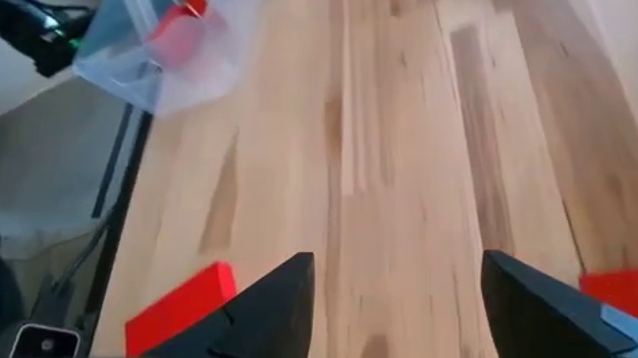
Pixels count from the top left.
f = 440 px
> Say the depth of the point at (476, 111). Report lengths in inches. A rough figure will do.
approximately 11 inches
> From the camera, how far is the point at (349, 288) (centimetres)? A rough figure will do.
approximately 26 centimetres
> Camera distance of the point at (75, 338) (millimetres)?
approximately 350 millimetres
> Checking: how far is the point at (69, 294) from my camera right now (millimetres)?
approximately 368 millimetres
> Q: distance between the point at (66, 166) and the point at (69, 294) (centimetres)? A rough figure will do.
approximately 243 centimetres
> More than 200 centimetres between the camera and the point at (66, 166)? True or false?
true
